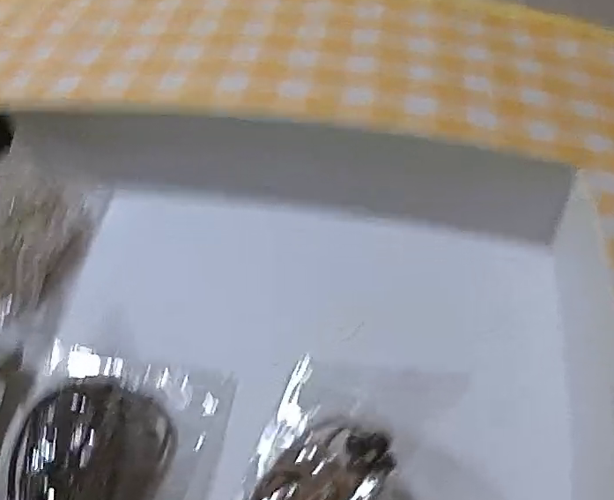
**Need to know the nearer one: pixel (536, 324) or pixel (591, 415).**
It looks like pixel (591, 415) is nearer.

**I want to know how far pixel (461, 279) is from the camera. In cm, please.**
Somewhere near 29.6 cm.

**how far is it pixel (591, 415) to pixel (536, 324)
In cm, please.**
It comes to 6.3 cm.

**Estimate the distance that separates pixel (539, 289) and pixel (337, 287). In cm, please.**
They're about 9.6 cm apart.

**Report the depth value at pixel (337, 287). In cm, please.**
Close to 28.9 cm.

